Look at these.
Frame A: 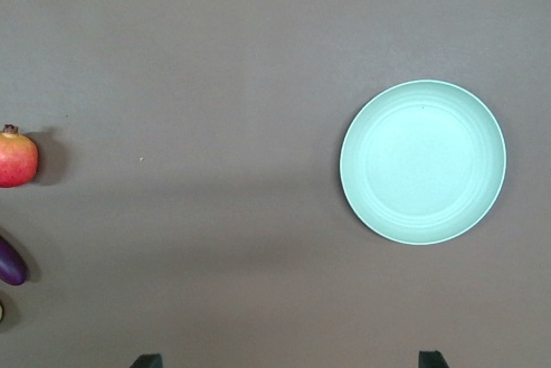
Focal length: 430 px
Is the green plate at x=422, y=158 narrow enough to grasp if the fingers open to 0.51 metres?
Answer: Yes
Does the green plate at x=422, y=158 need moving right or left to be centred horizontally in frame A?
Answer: Left
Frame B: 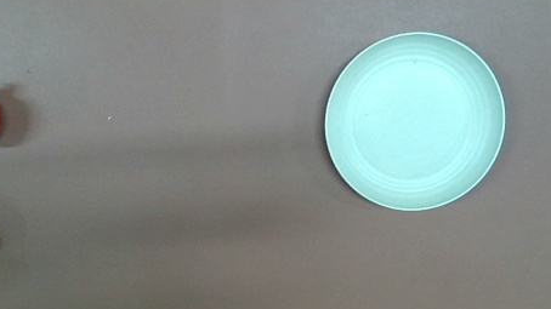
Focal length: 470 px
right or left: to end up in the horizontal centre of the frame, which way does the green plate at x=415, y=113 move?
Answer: Left
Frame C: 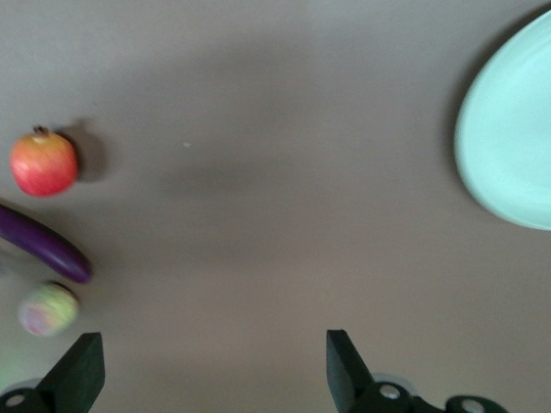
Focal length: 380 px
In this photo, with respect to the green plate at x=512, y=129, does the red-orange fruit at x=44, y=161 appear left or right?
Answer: Left
